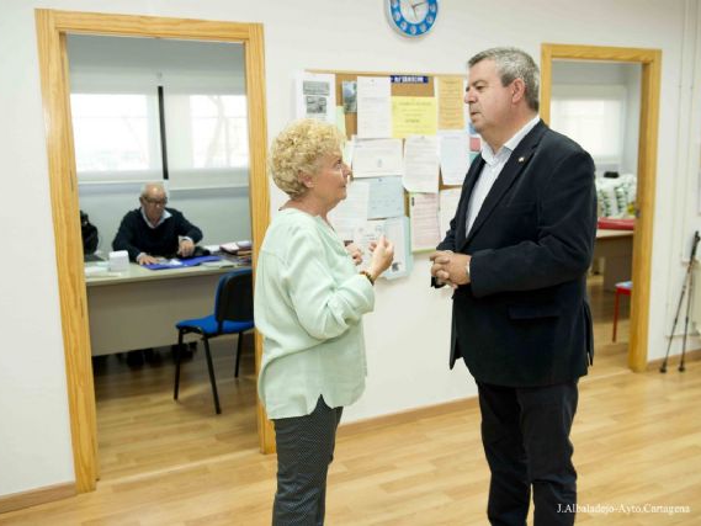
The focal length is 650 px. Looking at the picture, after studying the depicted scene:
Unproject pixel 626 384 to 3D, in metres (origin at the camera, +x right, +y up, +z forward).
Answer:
(1.73, -0.76, 4.13)

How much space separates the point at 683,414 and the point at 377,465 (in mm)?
1777

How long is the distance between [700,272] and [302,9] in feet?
10.3

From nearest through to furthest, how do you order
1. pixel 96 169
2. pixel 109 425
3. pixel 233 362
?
pixel 109 425
pixel 233 362
pixel 96 169

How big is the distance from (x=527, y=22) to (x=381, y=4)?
909 mm

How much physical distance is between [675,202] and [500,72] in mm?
2992

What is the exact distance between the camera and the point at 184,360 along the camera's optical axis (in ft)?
16.1

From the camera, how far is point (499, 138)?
1921mm

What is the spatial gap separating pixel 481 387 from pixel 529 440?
0.79 feet

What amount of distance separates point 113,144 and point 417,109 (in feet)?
12.3

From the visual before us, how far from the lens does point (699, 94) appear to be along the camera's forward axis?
426 cm

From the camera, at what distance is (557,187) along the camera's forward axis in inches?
68.8

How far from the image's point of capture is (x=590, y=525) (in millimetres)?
2521

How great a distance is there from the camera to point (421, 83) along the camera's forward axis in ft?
11.0

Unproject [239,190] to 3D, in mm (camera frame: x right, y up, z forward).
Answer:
(-1135, 743, 6670)

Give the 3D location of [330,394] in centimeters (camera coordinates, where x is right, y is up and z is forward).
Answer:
(-5, -35, 175)

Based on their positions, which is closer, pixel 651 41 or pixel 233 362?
pixel 651 41

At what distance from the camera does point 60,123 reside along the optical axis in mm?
2655

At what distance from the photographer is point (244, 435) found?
11.5 ft

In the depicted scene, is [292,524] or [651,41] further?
[651,41]

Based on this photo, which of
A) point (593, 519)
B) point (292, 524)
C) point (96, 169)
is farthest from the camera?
point (96, 169)

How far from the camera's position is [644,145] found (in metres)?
4.15

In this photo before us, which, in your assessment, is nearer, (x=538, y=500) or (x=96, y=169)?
(x=538, y=500)
